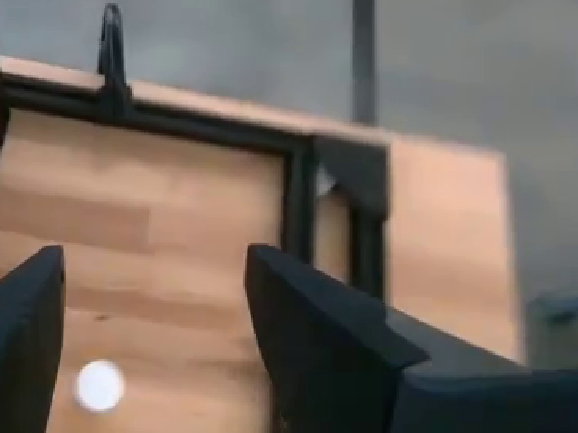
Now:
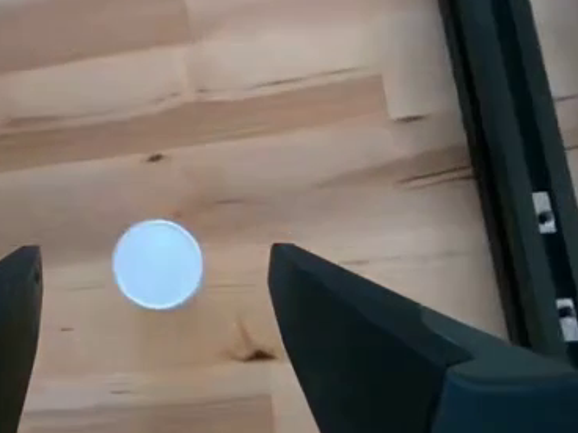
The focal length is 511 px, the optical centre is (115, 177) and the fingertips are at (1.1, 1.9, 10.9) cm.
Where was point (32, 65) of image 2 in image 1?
[43, 235]
